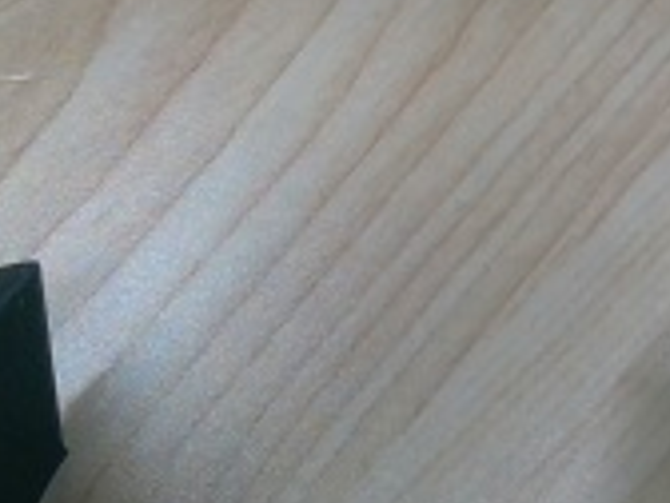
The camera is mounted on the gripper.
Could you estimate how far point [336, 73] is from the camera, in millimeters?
127 mm.
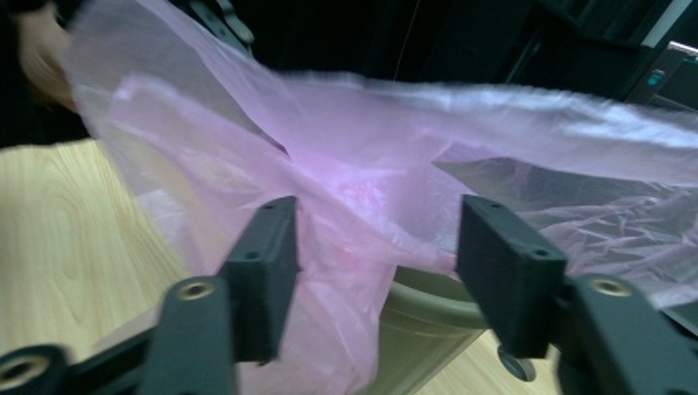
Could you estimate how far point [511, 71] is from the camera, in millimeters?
1887 mm.
